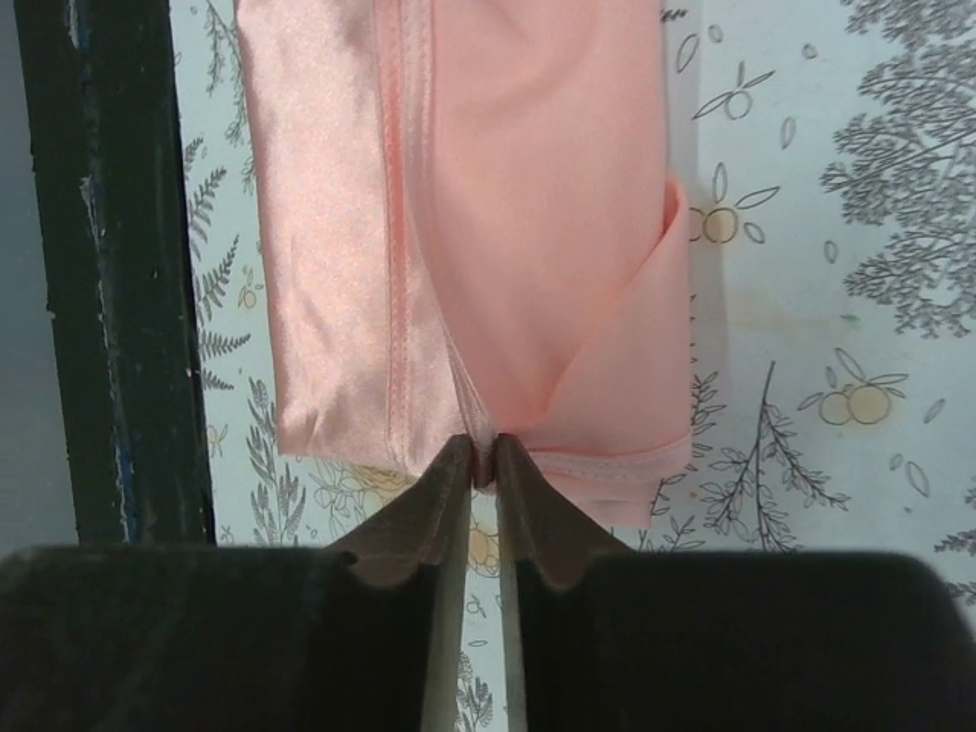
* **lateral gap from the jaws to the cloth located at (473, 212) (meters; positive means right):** -0.003
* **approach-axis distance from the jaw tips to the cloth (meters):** 0.070
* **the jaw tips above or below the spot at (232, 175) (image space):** below
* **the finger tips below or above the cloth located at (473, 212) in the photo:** below
